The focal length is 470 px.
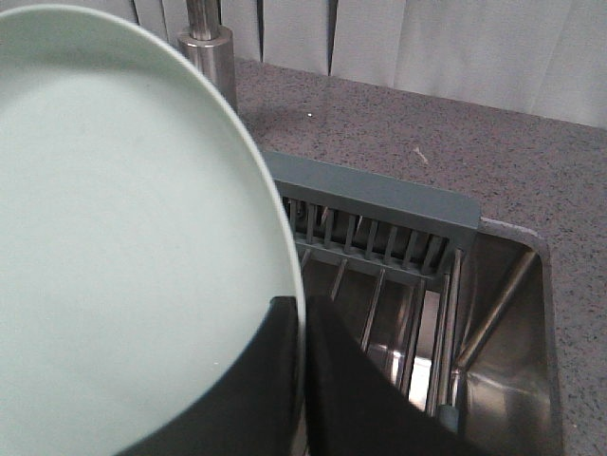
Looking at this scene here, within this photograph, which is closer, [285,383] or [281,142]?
[285,383]

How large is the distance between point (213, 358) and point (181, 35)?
12.30 inches

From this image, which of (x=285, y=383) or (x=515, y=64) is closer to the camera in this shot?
(x=285, y=383)

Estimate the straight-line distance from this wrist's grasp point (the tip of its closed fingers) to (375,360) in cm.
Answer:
25.7

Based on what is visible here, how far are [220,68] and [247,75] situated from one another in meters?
0.148

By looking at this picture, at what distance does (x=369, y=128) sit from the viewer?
458mm

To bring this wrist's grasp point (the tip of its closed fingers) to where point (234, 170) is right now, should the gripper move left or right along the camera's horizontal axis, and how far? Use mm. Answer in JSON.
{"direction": "left", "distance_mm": 20}

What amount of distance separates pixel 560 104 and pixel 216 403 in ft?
1.657

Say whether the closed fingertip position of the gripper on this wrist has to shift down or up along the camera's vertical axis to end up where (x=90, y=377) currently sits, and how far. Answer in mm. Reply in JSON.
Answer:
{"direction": "down", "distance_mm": 24}

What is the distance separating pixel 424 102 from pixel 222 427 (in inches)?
18.88

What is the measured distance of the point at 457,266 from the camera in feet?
1.199

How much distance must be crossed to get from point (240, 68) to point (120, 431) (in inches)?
18.00

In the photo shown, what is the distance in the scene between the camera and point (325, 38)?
505mm

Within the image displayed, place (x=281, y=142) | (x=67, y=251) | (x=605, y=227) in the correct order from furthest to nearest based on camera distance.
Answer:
(x=281, y=142), (x=605, y=227), (x=67, y=251)

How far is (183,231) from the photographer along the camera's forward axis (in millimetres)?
148

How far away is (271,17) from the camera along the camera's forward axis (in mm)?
510

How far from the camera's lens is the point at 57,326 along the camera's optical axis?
161mm

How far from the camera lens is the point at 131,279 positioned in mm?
153

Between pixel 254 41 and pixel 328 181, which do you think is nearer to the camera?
pixel 328 181

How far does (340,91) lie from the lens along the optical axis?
508 millimetres

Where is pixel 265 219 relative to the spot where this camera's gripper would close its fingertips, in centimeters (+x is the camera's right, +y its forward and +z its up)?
(-1.1, 1.5, 2.8)

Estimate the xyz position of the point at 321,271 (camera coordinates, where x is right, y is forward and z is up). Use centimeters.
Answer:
(1.8, 43.1, -5.4)

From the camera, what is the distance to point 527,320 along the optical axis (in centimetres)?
34.0

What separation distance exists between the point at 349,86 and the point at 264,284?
416 mm

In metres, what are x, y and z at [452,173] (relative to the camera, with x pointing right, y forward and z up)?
(0.132, 0.412, 0.034)

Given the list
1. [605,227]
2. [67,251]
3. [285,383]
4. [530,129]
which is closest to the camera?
[285,383]

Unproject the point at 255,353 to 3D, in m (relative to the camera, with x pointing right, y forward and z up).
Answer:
(-0.009, 0.087, -0.026)
